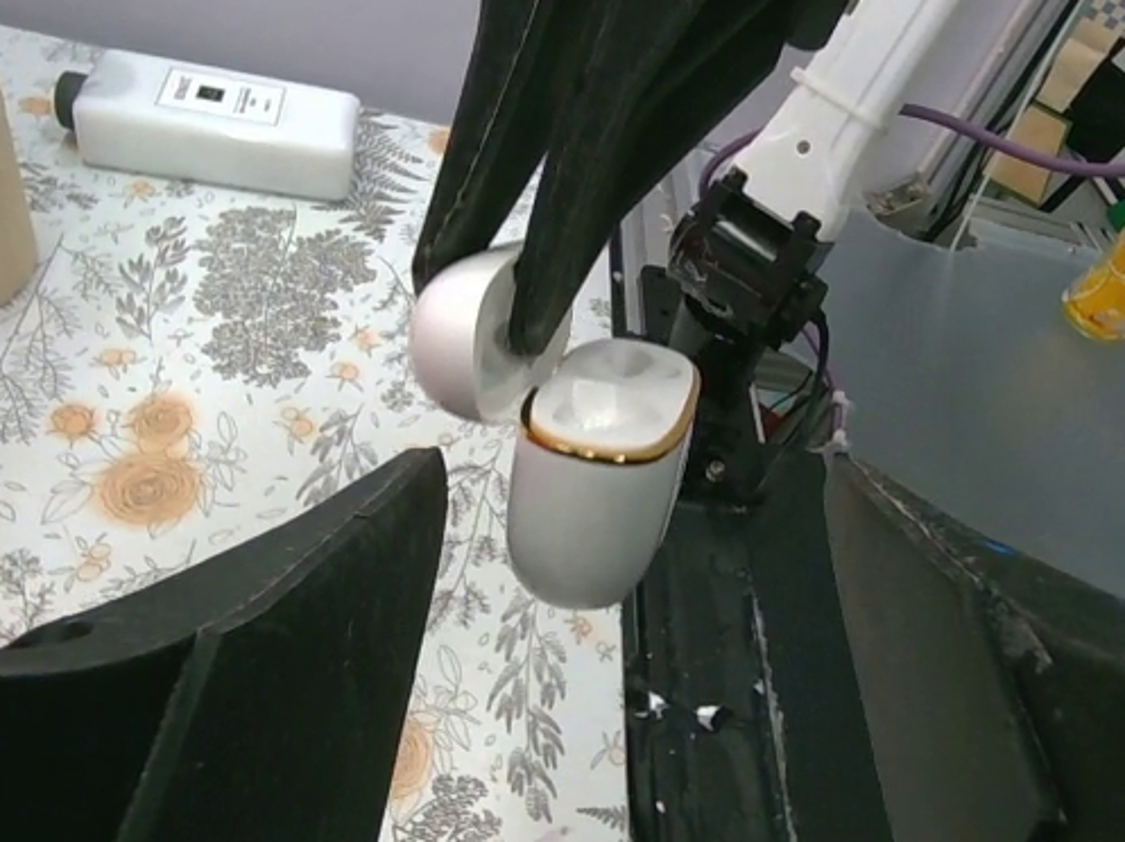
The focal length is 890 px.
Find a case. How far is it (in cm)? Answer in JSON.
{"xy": [598, 492], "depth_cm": 11.5}
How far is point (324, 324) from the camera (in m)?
0.53
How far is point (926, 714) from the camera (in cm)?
9.6
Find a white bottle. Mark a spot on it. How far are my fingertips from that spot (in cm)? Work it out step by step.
Where the fingertips would meet: at (635, 471), depth: about 14.9 cm
White bottle: at (209, 130), depth: about 55.5 cm
Ahead = object depth - fingertip depth = 55.5 - 14.9 = 40.6 cm
Right of the fingertips: about -27.2 cm
Down from the fingertips: about -16.5 cm
Distance = sqrt(ahead^2 + right^2 + down^2) = sqrt(40.6^2 + (-27.2)^2 + (-16.5)^2) = 51.6 cm
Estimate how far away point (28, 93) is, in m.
0.59
